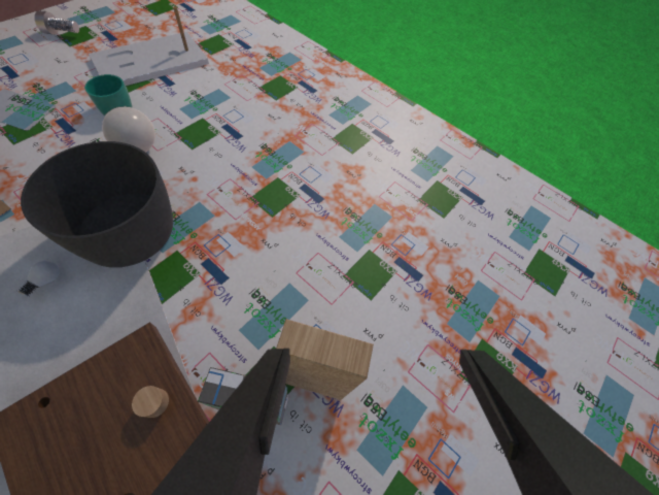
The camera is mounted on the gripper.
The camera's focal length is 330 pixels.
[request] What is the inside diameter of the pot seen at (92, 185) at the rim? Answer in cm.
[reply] 11.1 centimeters.
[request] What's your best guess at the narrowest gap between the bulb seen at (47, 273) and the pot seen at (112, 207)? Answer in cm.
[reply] 2.0 centimeters.
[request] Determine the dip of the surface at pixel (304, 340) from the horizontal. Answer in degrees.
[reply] 0°.
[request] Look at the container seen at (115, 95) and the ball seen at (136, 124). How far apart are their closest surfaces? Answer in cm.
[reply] 3.9 centimeters.
